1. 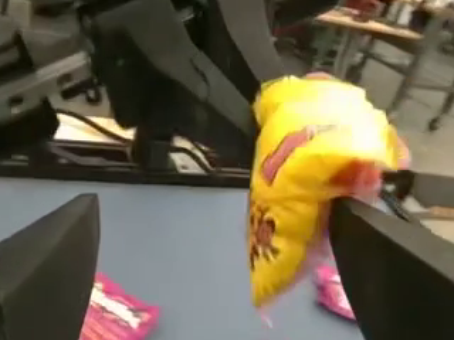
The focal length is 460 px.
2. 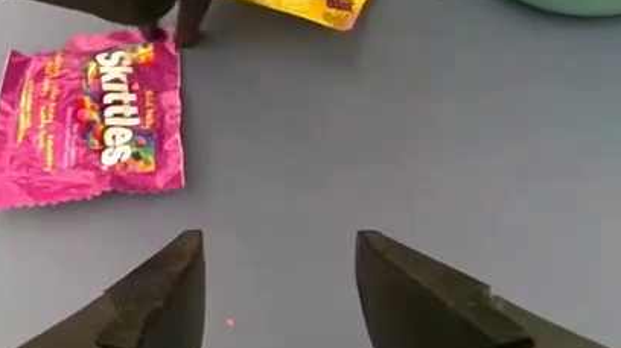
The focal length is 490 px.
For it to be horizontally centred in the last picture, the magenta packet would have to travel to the right.
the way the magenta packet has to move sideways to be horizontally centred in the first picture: right.
